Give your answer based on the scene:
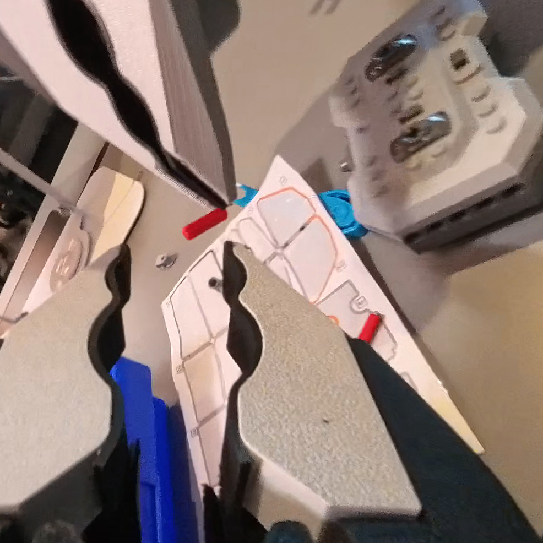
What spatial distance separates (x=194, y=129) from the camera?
12.9 cm

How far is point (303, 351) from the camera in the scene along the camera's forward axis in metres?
0.09

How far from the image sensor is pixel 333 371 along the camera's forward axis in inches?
3.50

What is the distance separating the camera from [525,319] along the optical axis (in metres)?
0.17

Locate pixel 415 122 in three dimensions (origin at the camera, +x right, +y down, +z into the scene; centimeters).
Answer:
(4.8, -5.3, 17.9)

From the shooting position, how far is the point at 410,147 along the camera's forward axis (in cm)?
17.9

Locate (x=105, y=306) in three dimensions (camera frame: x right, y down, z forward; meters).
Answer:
(-0.040, 0.008, 0.097)

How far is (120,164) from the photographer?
0.46 metres

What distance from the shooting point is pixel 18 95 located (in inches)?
53.16

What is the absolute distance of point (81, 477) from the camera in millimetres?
61

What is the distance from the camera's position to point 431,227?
181 millimetres
